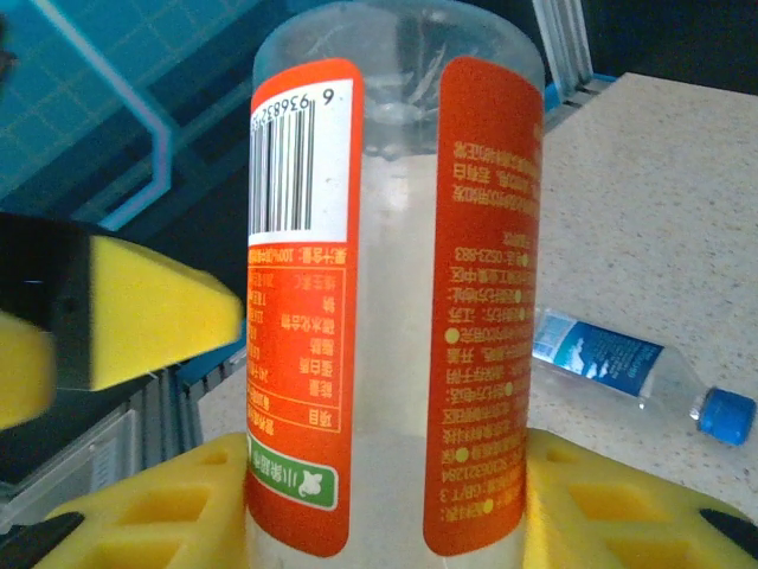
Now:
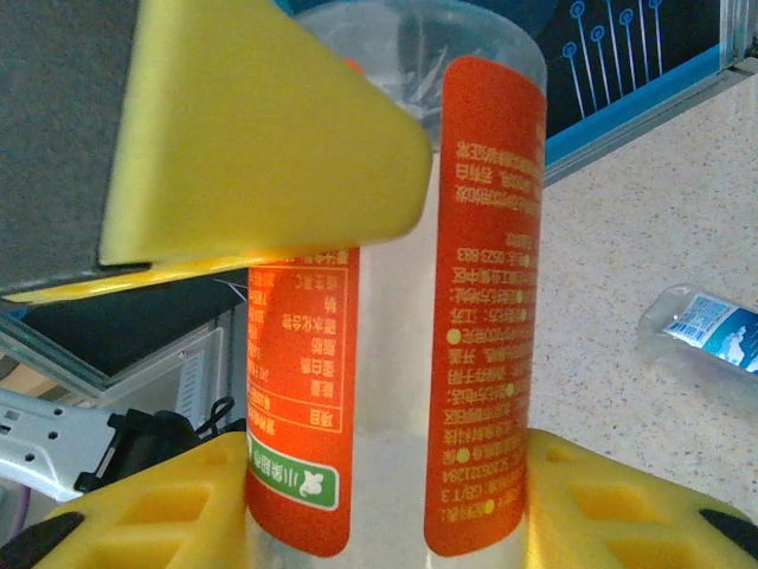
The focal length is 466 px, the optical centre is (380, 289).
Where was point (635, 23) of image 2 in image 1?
hidden
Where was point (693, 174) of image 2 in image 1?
[544, 200]
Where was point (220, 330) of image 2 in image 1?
[132, 412]
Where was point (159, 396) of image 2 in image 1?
[71, 493]
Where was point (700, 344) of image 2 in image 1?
[551, 359]
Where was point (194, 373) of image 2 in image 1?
[107, 464]
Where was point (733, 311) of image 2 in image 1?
[573, 325]
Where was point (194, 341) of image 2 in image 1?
[106, 429]
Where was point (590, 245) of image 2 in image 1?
hidden
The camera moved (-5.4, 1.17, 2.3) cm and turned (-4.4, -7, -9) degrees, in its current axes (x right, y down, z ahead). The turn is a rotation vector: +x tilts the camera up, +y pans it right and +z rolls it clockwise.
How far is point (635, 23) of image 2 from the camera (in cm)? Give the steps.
In image 1: hidden, so can't triangulate
Depth ≈ 55.7 cm
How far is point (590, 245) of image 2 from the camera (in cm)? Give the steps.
In image 1: hidden, so can't triangulate
Depth ≈ 46.5 cm
